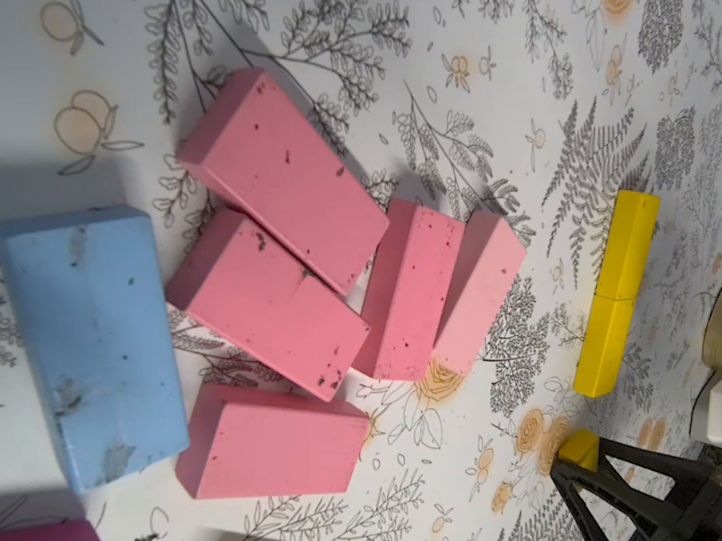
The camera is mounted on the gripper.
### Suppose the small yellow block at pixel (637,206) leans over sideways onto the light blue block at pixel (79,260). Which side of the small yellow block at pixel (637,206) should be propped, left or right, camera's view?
left

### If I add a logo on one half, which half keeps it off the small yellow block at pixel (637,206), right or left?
left

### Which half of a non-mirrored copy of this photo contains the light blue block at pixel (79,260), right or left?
left

